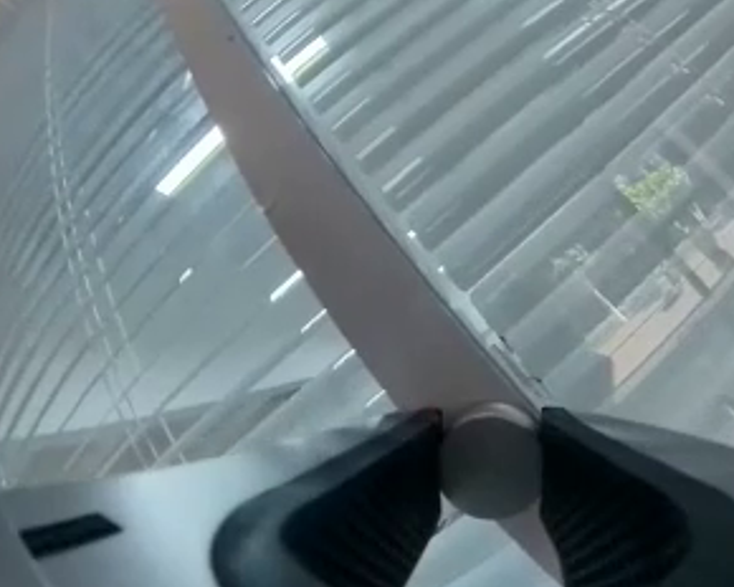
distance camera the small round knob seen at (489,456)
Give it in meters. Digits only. 0.11
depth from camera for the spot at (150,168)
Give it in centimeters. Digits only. 22
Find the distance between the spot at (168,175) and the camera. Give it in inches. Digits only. 8
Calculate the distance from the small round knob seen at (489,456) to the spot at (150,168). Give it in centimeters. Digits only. 23
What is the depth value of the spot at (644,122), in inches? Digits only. 5
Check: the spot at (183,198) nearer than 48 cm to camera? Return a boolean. True
